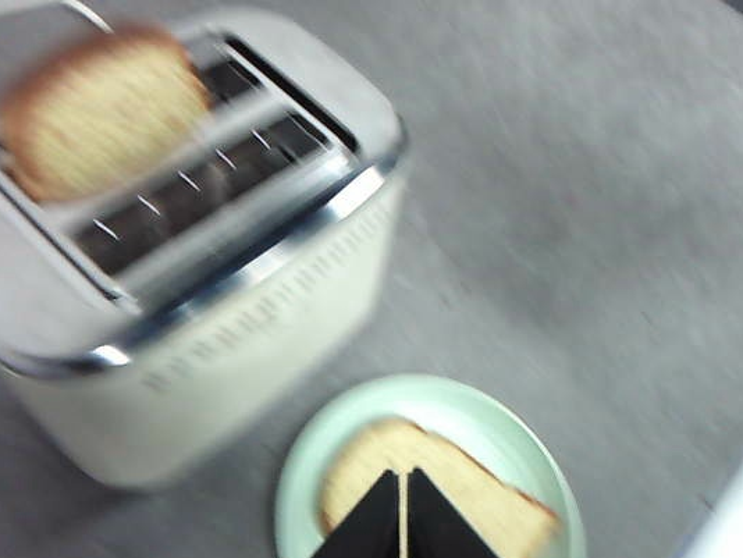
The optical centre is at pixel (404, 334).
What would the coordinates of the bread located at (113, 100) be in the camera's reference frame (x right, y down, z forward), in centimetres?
-14.1, -11.4, 30.9
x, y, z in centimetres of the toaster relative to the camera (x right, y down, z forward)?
-11.4, -0.9, 28.3
